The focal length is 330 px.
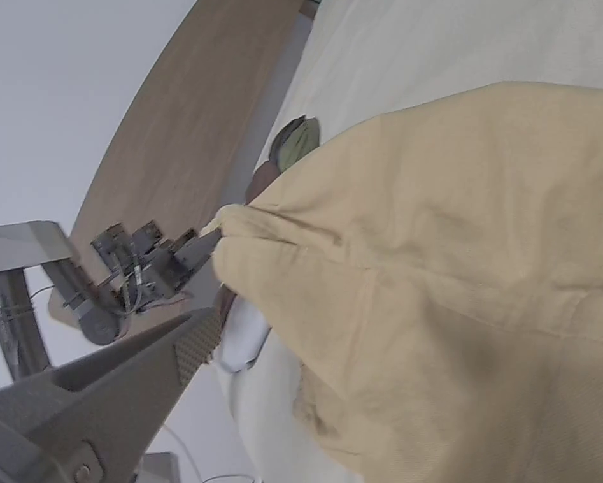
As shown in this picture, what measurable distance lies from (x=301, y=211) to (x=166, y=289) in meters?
0.235

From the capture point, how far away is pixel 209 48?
1.080 meters

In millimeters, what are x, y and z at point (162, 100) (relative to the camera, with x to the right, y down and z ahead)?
(-488, -443, 1034)

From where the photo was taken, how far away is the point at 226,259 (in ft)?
1.155

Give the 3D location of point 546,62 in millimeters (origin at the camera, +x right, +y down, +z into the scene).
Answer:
(152, -105, 148)

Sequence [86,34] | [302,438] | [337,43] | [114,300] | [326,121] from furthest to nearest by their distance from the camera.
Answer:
[86,34] > [337,43] > [326,121] > [114,300] > [302,438]

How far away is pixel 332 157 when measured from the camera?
0.817 ft

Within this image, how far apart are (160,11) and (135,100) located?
438mm

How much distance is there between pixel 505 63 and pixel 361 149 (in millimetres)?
126

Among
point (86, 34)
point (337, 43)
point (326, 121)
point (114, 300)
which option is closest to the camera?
point (114, 300)

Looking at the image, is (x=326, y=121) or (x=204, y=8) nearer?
(x=326, y=121)

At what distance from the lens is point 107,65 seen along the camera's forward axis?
1043mm

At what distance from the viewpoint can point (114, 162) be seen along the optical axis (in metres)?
0.997

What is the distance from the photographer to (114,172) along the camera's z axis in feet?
3.268

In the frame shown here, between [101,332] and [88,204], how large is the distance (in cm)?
69.9

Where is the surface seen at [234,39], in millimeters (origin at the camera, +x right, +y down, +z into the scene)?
(-289, -739, 1106)

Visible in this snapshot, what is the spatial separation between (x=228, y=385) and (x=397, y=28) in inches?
28.16

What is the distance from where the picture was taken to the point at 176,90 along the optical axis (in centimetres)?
104.9

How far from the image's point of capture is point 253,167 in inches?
45.09

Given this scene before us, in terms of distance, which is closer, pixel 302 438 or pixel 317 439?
pixel 317 439

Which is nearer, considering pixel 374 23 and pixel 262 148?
pixel 374 23

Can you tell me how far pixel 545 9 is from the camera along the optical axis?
0.483ft

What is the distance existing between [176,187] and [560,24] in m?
1.073
